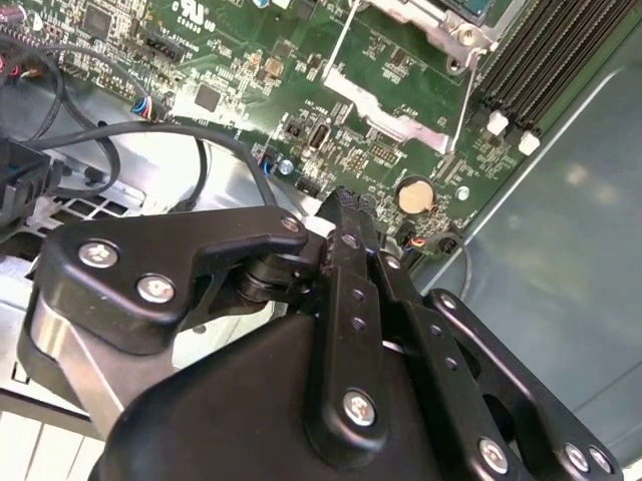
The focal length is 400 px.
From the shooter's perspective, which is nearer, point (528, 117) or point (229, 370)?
point (229, 370)

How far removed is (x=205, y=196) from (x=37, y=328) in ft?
0.582

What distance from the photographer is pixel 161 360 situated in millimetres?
69

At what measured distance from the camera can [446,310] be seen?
115mm

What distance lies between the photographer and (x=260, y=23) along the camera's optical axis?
0.184 metres

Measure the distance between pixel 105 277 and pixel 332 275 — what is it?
0.050 meters

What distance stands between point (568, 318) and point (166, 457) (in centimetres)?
28.6

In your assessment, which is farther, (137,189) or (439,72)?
(137,189)

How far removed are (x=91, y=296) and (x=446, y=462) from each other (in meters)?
0.065

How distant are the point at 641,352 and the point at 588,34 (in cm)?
22.2

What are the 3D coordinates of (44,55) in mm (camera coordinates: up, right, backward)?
(84, -126, -180)

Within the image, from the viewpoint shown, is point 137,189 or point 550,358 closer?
point 137,189

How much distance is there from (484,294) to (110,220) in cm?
22.9

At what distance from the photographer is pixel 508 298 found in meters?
0.255

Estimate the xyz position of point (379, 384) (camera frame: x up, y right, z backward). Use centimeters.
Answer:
(-2.5, 1.1, -6.9)

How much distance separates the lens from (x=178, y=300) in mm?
70

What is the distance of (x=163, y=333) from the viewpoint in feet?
0.220

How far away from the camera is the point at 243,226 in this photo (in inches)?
4.02

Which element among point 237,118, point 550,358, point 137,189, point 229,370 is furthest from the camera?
point 550,358

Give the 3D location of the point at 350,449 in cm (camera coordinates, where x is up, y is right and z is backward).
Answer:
(-3.0, 0.5, -5.7)

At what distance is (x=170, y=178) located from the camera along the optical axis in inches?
9.34

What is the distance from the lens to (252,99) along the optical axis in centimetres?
20.2

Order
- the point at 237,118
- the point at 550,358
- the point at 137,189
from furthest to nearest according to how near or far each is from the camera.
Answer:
1. the point at 550,358
2. the point at 137,189
3. the point at 237,118
